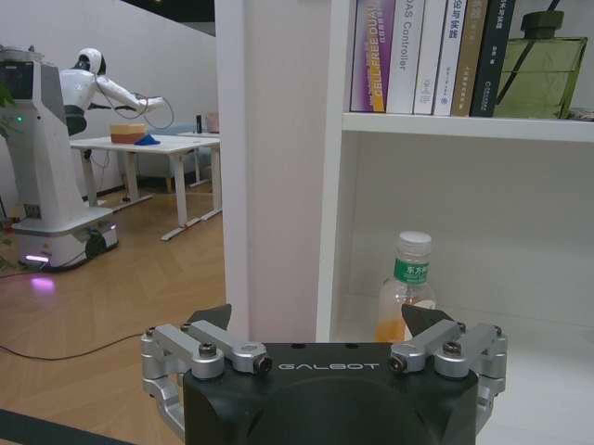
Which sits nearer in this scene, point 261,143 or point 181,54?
point 261,143

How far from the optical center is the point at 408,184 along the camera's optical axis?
0.63 meters

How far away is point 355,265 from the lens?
0.70 meters

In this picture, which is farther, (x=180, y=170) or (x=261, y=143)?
(x=180, y=170)

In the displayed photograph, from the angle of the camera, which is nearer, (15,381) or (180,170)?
(15,381)

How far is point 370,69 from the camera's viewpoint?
42.3 centimetres

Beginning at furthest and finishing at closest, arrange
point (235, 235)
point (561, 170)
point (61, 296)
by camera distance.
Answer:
point (61, 296) > point (235, 235) > point (561, 170)

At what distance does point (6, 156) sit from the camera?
2858mm

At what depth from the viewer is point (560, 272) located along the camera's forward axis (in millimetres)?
613

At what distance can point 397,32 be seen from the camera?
40.4 centimetres

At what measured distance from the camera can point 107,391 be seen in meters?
1.43

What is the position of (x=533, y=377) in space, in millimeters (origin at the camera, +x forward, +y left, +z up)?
(512, -333, -214)

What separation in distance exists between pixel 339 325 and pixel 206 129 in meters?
4.34

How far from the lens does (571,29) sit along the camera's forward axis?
0.51 meters

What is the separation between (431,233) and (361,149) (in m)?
0.19

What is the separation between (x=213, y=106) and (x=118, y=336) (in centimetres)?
396.6

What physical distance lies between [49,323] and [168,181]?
2.62 metres

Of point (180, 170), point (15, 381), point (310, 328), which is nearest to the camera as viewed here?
point (310, 328)

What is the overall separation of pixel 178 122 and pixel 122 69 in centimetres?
89.2

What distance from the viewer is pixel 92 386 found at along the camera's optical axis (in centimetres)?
145.5

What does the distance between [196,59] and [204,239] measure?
9.455ft

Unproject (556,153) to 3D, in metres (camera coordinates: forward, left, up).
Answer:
(0.561, -0.401, 0.114)

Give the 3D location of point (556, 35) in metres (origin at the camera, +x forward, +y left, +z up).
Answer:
(0.514, -0.367, 0.272)
